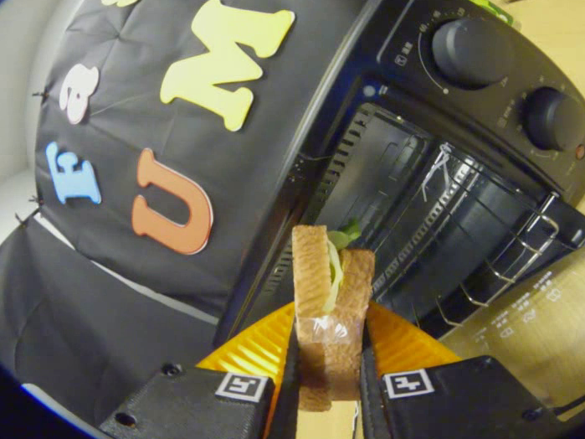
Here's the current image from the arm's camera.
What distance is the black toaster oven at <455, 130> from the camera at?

92 millimeters

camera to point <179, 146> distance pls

618 millimeters

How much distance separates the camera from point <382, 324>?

105 millimeters

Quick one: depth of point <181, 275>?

797 millimeters

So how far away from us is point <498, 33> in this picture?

52 millimeters

